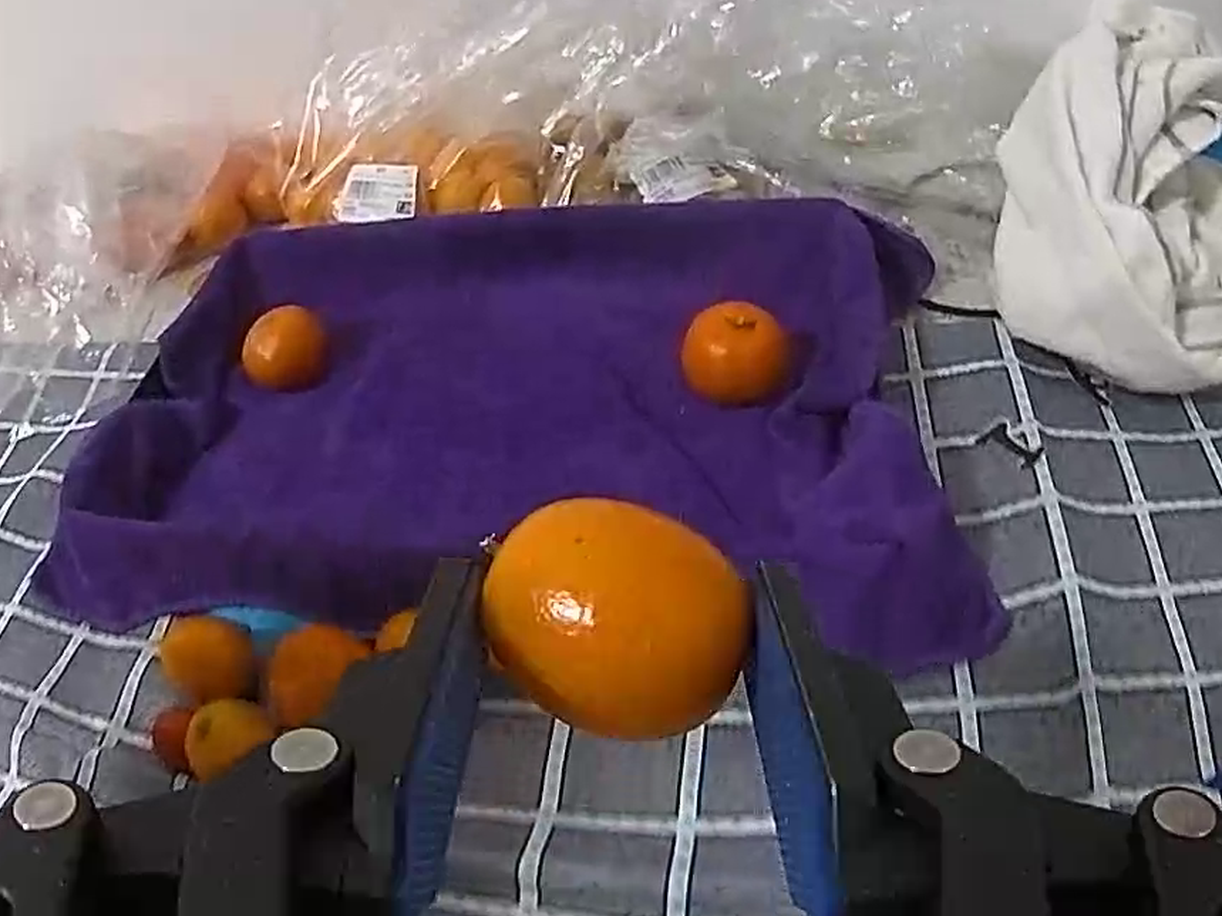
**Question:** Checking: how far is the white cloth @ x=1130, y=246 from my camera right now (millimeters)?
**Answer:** Estimated at 306 millimeters.

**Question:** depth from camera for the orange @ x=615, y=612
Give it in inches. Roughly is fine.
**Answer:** Maybe 4 inches.

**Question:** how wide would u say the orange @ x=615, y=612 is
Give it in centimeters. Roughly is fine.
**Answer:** Best guess: 3 centimeters.

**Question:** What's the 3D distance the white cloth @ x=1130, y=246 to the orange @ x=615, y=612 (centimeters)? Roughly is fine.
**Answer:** About 30 centimeters apart.

